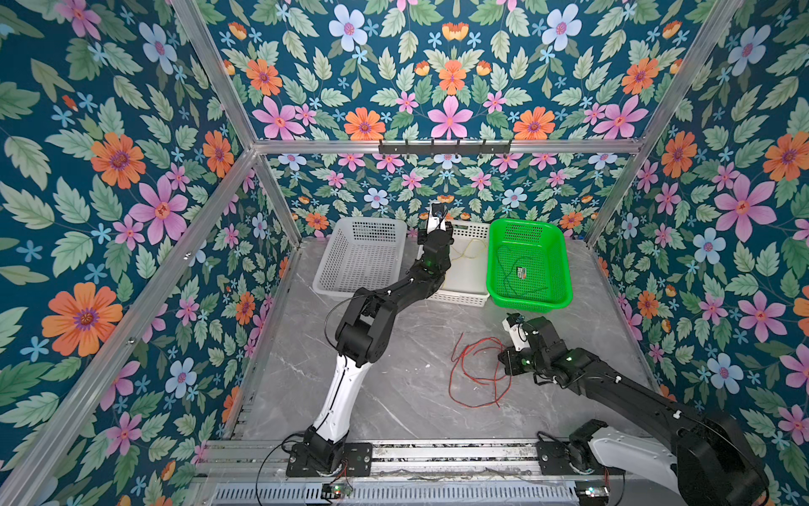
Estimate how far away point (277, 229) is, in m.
1.149
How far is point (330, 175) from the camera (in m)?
1.036
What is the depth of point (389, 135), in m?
0.935
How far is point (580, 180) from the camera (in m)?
1.058
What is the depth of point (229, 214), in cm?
87.2
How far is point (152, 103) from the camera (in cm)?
63.0
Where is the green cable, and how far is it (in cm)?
(506, 278), 109.4 cm
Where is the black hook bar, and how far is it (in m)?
(457, 148), 0.932 m
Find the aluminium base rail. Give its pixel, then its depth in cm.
(217, 461), 76.7 cm
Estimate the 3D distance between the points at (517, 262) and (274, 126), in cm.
90.3
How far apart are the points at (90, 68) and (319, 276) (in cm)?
63.2
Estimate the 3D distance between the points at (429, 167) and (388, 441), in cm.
81.7
